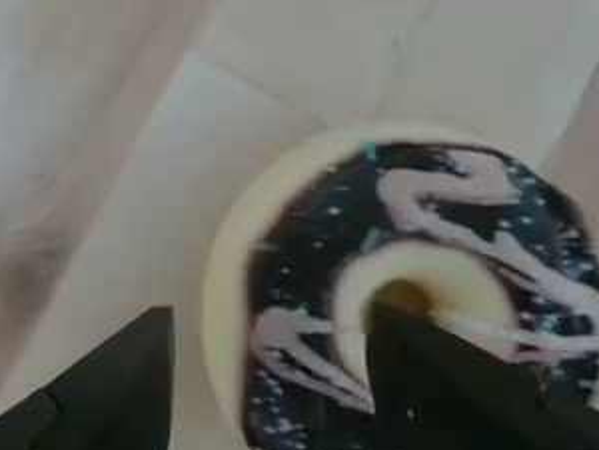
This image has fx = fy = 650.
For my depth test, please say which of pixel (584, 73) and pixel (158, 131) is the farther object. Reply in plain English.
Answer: The more distant is pixel (584, 73).
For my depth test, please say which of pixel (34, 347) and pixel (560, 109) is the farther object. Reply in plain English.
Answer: The more distant is pixel (560, 109).
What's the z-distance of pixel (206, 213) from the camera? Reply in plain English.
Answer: Maybe 144 mm.
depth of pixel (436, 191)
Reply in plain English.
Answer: Roughly 125 mm.
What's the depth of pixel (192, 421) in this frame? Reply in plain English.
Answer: About 145 mm.
